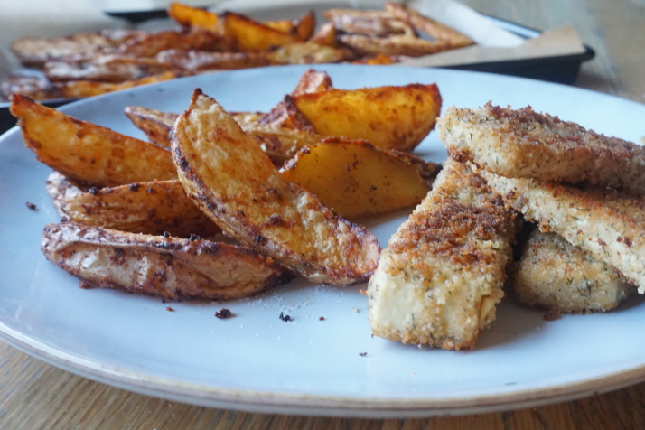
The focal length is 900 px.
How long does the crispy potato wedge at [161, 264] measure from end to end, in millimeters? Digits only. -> 77
